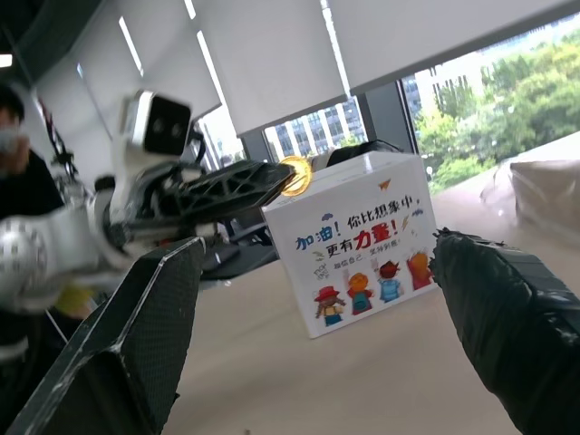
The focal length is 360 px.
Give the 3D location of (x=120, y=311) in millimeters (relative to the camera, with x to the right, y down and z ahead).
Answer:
(-29, 17, 65)

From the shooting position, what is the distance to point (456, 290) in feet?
0.288

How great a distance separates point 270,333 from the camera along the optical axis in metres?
0.405

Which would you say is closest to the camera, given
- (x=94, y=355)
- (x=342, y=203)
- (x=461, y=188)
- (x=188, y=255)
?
(x=94, y=355)

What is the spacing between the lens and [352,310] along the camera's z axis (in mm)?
345

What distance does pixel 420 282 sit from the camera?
34.4 cm

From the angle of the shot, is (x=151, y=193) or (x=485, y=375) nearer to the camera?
(x=485, y=375)

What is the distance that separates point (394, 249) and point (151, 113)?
0.242m

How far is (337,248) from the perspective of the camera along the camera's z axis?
0.341m

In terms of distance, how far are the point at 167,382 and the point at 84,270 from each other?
0.773ft

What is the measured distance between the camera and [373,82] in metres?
0.949

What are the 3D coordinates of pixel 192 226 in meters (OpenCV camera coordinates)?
(-0.053, 0.005, 0.220)

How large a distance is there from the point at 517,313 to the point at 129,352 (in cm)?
7.0

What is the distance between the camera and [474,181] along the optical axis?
616 mm

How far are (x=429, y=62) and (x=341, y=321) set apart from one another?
667 millimetres

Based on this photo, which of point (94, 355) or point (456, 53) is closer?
point (94, 355)

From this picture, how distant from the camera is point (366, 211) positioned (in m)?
0.339

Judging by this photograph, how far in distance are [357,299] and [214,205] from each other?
196mm

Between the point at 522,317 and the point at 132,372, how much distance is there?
0.070 m

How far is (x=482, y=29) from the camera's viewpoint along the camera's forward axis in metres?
0.651

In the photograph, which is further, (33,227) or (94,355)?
(33,227)

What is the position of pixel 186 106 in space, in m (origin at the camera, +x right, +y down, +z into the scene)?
(-0.072, -0.085, 0.275)

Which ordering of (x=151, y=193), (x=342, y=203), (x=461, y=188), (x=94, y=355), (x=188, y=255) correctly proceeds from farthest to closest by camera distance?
(x=461, y=188), (x=342, y=203), (x=151, y=193), (x=188, y=255), (x=94, y=355)
